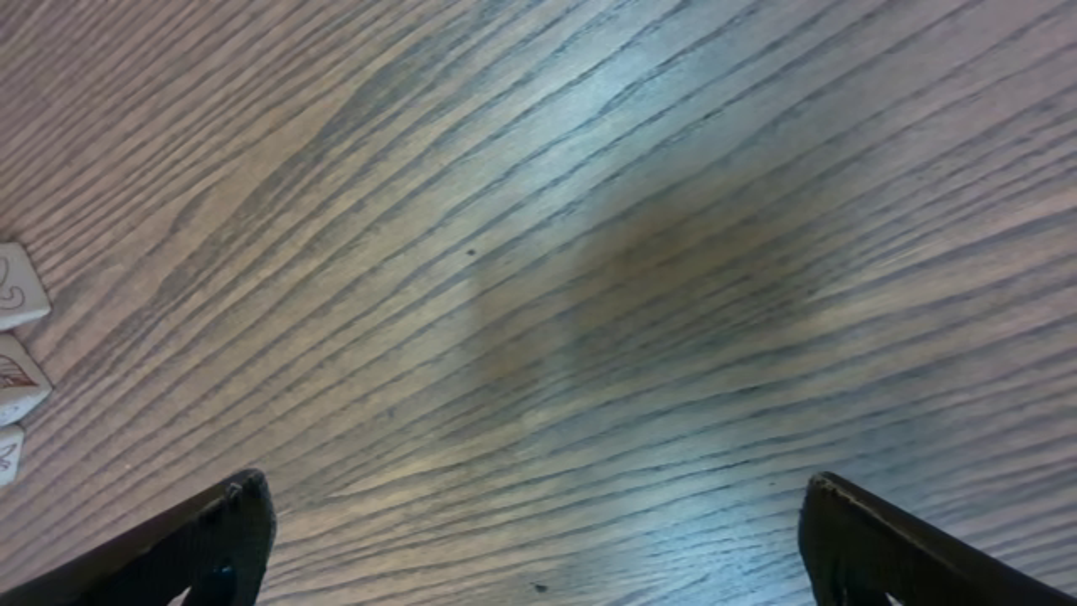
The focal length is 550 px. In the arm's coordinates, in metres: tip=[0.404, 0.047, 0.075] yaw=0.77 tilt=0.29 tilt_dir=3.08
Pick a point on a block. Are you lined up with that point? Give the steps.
Block: pixel (31, 302)
Spot straight below the gripper: (584, 357)
Error right in the image ≈ -0.218 m
Error up in the image ≈ 0.008 m
Image right, in the arm's axes = (cos(yaw), sin(yaw)) = (cos(0.77), sin(0.77)) = (0.718, 0.696)
Image up, in the arm's axes = (-sin(yaw), cos(yaw)) = (-0.696, 0.718)
Move = error right · image right + error up · image up = -0.218 · (0.718, 0.696) + 0.008 · (-0.696, 0.718) = (-0.162, -0.146) m
Target = tip + move = (0.404, 0.047) + (-0.162, -0.146) = (0.242, -0.099) m
Distance to move = √((-0.162)² + (-0.146)²) = 0.218 m
Lined up (within 0.02 m)? 0.218 ≥ 0.02, so no
